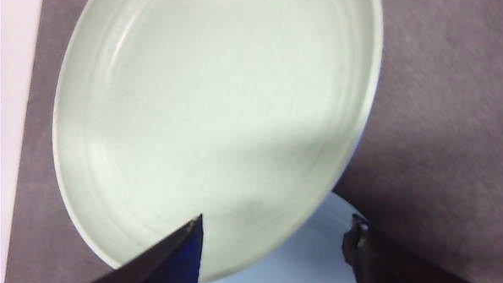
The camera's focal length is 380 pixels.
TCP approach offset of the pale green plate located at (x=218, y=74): 11.7 centimetres.
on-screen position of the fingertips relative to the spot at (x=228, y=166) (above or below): Below.
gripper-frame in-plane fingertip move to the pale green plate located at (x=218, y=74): Left: 3.5 centimetres, then up: 3.4 centimetres.
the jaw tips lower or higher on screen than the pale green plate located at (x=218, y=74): Lower.
